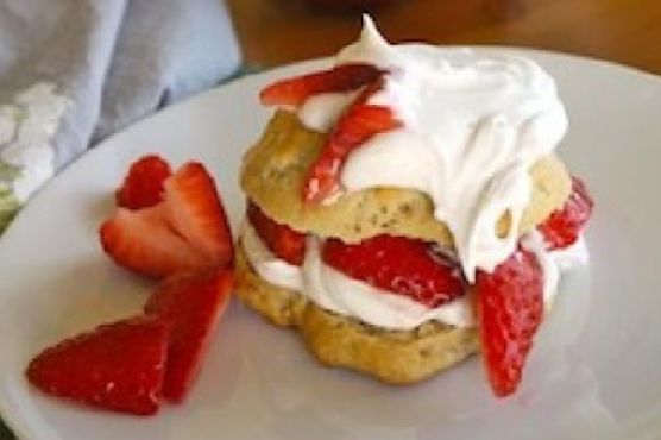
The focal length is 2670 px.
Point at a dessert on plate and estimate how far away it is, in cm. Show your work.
Position in the image: (410, 211)
Edges: (264, 314), (560, 104)
Span in pixels = sqrt((560 - 264)^2 + (314 - 104)^2) = 363 px
Physical span: about 8.4 cm
Distance from the camera = focal length * physical span / span in pixels = 2670 * 8.4 / 363 = 61.8 cm
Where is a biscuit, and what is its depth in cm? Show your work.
Position in the image: (365, 206)
Edges: (241, 177), (560, 206)
Span in pixels = sqrt((560 - 241)^2 + (206 - 177)^2) = 320 px
Physical span: about 7.5 cm
Distance from the camera = focal length * physical span / span in pixels = 2670 * 7.5 / 320 = 62.6 cm
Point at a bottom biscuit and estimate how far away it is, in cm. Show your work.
Position in the image: (356, 333)
Edges: (237, 293), (463, 359)
Span in pixels = sqrt((463 - 237)^2 + (359 - 293)^2) = 235 px
Physical span: about 5.5 cm
Distance from the camera = focal length * physical span / span in pixels = 2670 * 5.5 / 235 = 62.5 cm
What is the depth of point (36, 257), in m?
0.68
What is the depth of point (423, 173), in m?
0.61
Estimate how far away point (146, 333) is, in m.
0.62
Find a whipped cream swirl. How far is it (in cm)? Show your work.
Position in the image: (453, 136)
Edges: (341, 52), (529, 195)
Span in pixels = sqrt((529 - 341)^2 + (195 - 52)^2) = 236 px
Physical span: about 5.4 cm
Distance from the camera = focal length * physical span / span in pixels = 2670 * 5.4 / 236 = 61.1 cm
